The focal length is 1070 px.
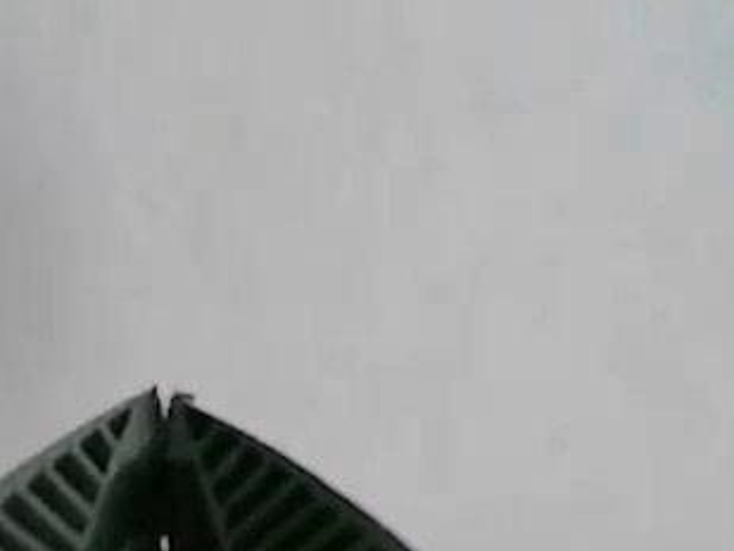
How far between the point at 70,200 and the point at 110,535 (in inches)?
3.51

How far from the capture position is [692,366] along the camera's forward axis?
240 millimetres

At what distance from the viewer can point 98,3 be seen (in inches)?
7.85

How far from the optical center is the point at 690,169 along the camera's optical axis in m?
0.258

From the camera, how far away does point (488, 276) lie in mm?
222

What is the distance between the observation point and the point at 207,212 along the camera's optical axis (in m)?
0.197

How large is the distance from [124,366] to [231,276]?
27 millimetres

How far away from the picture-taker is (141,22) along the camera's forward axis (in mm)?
203

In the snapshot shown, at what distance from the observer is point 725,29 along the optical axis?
0.916 feet

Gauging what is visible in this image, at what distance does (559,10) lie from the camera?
0.255 meters

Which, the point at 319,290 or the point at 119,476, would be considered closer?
the point at 119,476

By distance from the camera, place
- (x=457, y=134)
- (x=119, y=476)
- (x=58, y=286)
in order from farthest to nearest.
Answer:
(x=457, y=134)
(x=58, y=286)
(x=119, y=476)

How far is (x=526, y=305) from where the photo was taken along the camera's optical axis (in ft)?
0.736

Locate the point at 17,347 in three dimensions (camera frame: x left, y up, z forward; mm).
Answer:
(58, -12, 173)

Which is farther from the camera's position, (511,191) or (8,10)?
(511,191)

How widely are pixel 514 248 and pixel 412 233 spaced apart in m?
0.024

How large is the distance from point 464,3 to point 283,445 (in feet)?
0.364

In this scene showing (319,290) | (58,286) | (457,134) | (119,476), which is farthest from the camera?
(457,134)

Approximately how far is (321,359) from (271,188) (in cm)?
3.4

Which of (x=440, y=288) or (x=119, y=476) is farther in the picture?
(x=440, y=288)

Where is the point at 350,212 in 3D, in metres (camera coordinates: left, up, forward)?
(0.003, 0.012, 0.212)

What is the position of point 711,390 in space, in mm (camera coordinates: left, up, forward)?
(-72, -24, 240)
